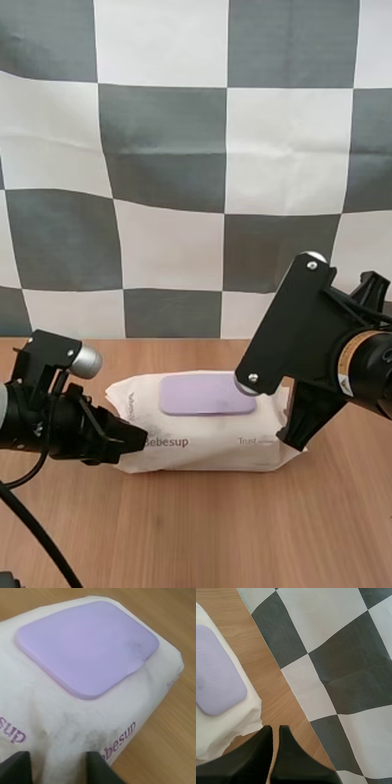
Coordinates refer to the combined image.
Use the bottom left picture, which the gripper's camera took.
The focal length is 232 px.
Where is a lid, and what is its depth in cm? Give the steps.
Pixel: (87, 647)
Edges: (55, 613), (126, 677)
Size in the image = √((126 − 55)² + (677 − 613)²) = 96 px
True size ≈ 6.8 cm
Depth = focal length × true size / size in the image = 232 × 6.8 / 96 = 16.4 cm
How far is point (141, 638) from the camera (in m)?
0.182
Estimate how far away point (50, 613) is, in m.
0.165
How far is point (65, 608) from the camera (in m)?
0.175
